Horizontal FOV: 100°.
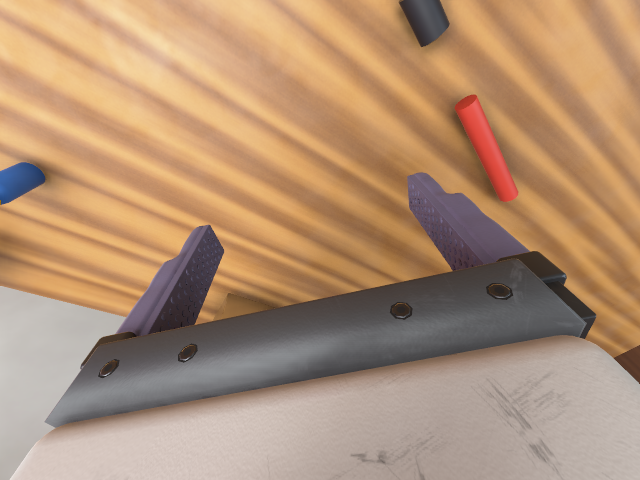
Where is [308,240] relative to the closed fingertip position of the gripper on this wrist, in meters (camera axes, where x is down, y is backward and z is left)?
(0.014, -0.163, 0.008)

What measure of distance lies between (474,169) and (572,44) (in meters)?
0.114

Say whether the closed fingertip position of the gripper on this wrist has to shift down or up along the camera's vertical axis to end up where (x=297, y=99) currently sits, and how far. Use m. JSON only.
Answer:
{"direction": "up", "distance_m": 0.105}

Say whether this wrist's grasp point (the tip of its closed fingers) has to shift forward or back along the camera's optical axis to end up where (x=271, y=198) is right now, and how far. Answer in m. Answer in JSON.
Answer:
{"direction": "forward", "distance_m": 0.128}

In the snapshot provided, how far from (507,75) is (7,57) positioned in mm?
389

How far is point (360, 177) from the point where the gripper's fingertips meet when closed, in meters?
0.139

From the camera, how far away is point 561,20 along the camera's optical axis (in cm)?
20.8

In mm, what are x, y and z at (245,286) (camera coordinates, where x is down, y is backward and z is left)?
(61, -351, 97)

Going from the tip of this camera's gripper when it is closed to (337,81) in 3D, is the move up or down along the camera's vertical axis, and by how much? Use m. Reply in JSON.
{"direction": "up", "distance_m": 0.117}

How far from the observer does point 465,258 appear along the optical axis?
91 millimetres

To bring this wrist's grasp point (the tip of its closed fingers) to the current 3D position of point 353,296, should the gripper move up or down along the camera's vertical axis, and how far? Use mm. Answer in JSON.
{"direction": "down", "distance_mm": 27}

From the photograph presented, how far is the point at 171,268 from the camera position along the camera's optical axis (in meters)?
0.120

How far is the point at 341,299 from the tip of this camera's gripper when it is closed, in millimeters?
92

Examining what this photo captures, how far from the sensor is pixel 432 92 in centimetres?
23.2

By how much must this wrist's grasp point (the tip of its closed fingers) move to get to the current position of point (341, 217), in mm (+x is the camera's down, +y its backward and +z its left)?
(-11, -148, -30)

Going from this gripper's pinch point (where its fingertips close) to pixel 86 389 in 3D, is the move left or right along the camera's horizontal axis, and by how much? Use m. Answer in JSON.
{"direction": "left", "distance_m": 0.048}

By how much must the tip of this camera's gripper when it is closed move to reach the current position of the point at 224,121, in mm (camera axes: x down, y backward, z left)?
(-89, -81, 77)

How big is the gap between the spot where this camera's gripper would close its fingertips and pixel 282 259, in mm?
185

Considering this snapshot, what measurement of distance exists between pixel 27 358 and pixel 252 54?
4.168ft

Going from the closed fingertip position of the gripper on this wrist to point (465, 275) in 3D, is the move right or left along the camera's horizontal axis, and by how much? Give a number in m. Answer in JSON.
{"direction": "right", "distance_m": 0.040}
